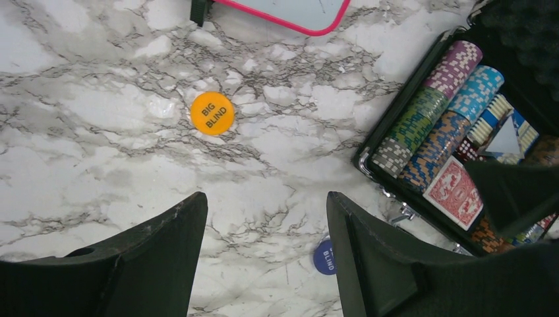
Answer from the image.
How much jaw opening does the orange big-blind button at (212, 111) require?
About 4.8 centimeters
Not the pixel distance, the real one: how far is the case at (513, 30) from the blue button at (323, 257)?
About 34.7 centimeters
